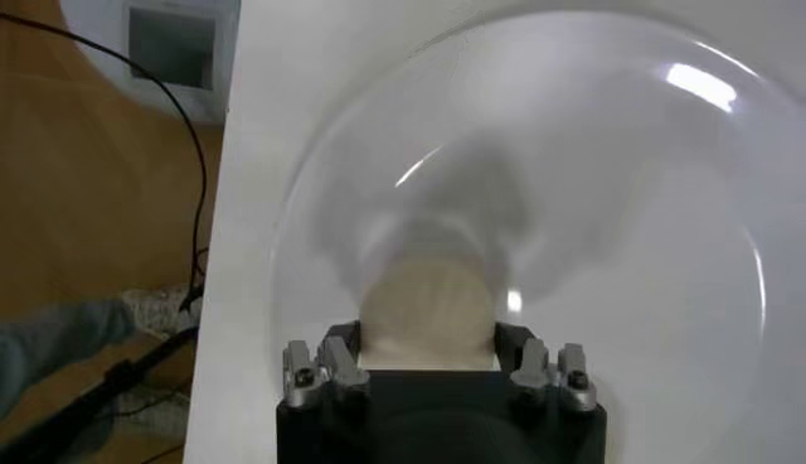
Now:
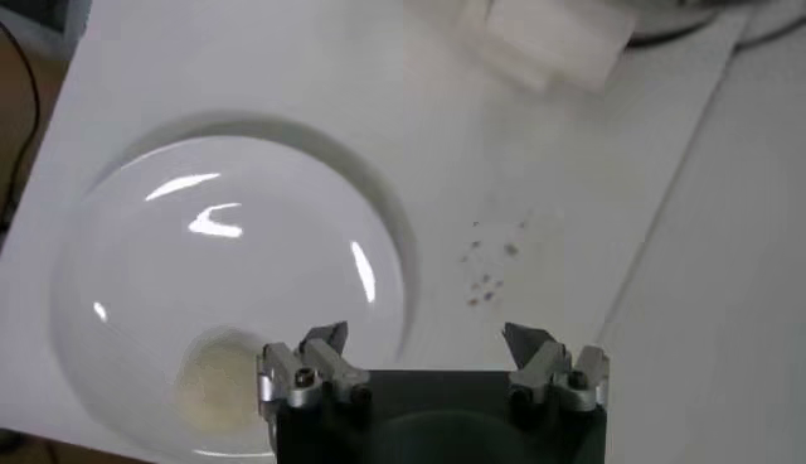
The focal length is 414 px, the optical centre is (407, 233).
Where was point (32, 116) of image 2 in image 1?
[200, 181]
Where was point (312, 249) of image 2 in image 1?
[646, 200]
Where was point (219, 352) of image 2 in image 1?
hidden
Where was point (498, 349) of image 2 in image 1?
out of view
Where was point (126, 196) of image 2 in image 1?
[347, 172]
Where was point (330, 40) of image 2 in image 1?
out of view
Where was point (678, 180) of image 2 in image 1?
out of view
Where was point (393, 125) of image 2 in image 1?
out of view
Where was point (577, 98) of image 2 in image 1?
out of view
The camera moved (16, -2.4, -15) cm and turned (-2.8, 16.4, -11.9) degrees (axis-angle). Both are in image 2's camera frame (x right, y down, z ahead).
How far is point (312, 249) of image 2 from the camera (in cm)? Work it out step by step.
Match in image 1: (646, 200)
Lens distortion: small
Without the rotation = (646, 200) rotated by (2.8, -16.4, 11.9) degrees = (512, 218)
Parallax in x = 512 − 312 = 200 px
Pixels from centre = 512 − 407 = 105 px
Depth = (focal length × move right − pixels from centre × move ahead) / parallax = (414 × 16 − 105 × (-15)) / 200 = (6624 − (-1575)) / 200 = 8199 / 200 = 41.0 cm
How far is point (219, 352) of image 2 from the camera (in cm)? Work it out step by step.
Match in image 1: hidden, so can't triangulate
Estimated depth ≈ 40.1 cm
